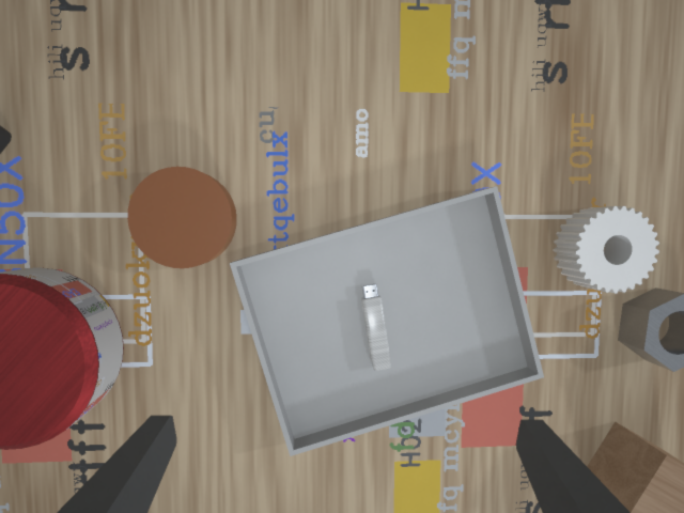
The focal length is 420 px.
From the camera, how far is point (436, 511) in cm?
25.1

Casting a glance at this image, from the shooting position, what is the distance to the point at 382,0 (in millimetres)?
225

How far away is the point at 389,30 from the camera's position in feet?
0.745

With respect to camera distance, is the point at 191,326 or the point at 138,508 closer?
the point at 138,508

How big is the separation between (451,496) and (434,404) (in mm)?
66

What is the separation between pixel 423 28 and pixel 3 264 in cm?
26.0

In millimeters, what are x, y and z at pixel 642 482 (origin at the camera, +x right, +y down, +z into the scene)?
(159, 120, 221)

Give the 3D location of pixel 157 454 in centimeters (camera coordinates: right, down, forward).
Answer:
(-4.1, 4.4, 9.2)

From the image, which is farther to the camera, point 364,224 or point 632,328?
point 632,328

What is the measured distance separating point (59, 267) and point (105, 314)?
4.0cm

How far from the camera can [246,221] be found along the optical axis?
23.0cm

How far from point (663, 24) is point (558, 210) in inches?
4.72

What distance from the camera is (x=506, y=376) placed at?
240 millimetres

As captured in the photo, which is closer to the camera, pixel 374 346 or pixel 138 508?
pixel 138 508

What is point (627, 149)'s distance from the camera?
0.792 ft

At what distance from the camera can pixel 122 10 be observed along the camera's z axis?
217mm

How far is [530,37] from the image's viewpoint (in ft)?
0.763
